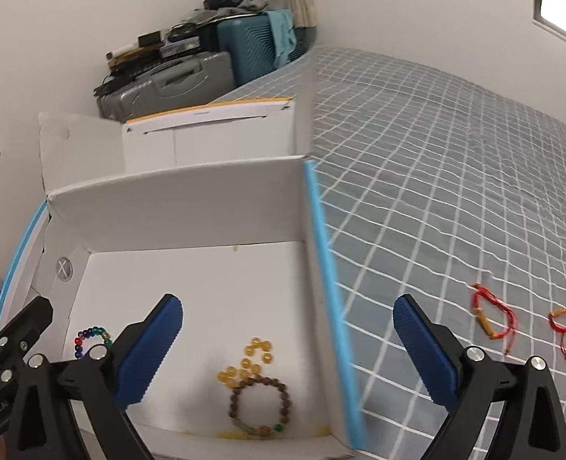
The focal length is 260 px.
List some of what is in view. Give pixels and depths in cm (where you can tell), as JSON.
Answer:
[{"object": "amber bead bracelet", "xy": [247, 363]}, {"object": "brown bead bracelet", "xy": [260, 408]}, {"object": "box", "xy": [182, 200], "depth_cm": 25.7}, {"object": "grey checked bedspread", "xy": [453, 161], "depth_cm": 44.8}]

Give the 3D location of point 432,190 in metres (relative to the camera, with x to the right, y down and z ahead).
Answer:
(0.249, -0.065, 0.381)

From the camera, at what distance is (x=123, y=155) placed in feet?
1.415

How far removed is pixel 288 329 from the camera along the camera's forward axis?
0.243 metres

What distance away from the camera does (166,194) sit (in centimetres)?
25.0

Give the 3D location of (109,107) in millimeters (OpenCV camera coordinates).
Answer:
(-501, -347, 567)

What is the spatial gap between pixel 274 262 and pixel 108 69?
2.929 ft

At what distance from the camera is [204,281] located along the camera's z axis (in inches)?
11.20

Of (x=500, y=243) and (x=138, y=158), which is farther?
(x=138, y=158)

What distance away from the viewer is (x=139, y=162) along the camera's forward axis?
439 millimetres

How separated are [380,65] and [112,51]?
37.46 inches

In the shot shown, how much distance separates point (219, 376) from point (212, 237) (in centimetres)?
15.9

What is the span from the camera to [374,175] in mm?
412

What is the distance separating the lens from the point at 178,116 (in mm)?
420

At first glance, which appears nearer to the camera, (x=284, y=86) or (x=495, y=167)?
(x=495, y=167)

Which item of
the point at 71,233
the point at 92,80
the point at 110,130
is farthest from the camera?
the point at 92,80

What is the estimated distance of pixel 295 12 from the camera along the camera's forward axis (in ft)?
2.668

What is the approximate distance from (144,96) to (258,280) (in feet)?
2.042
